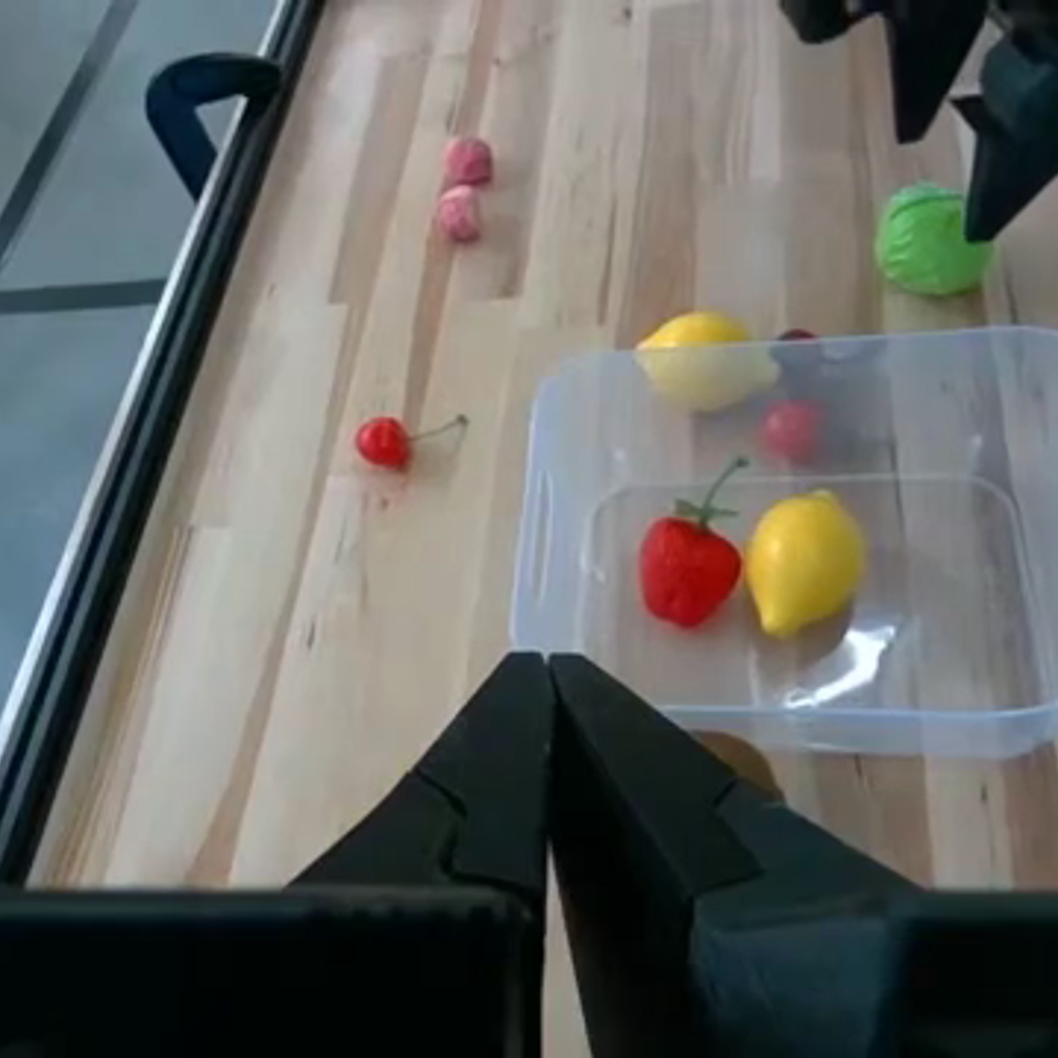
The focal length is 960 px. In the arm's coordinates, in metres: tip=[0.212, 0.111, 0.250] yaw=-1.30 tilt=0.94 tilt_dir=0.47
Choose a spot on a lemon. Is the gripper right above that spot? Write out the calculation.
Lemon: at (803, 559)
Where the gripper would land: (706, 989)
Gap right in the image ≈ 0.057 m
Gap up in the image ≈ 0.140 m
Image right, in the arm's axes = (cos(yaw), sin(yaw)) = (cos(-1.30), sin(-1.30)) = (0.267, -0.964)
Image up, in the arm's axes = (-sin(yaw), cos(yaw)) = (0.964, 0.267)
Move = gap right · image right + gap up · image up = 0.057 · (0.267, -0.964) + 0.140 · (0.964, 0.267) = (0.150, -0.018) m
Target = tip + move = (0.212, 0.111) + (0.150, -0.018) = (0.362, 0.093) m
Length of the move = √(0.150² + (-0.018)²) = 0.151 m
Lined up (within 0.02 m)? 0.151 ≥ 0.02, so no
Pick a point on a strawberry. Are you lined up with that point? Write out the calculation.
Strawberry: at (686, 568)
Where the gripper would land: (706, 989)
Gap right in the image ≈ 0.013 m, ignoring height (the point only appears left of the landing spot because of the viewpoint)
Gap up in the image ≈ 0.148 m
Image right, in the arm's axes = (cos(yaw), sin(yaw)) = (cos(-1.30), sin(-1.30)) = (0.267, -0.964)
Image up, in the arm's axes = (-sin(yaw), cos(yaw)) = (0.964, 0.267)
Move = gap right · image right + gap up · image up = 0.013 · (0.267, -0.964) + 0.148 · (0.964, 0.267) = (0.146, 0.027) m
Target = tip + move = (0.212, 0.111) + (0.146, 0.027) = (0.358, 0.138) m
Length of the move = √(0.146² + 0.027²) = 0.148 m
Lined up (within 0.02 m)? 0.148 ≥ 0.02, so no
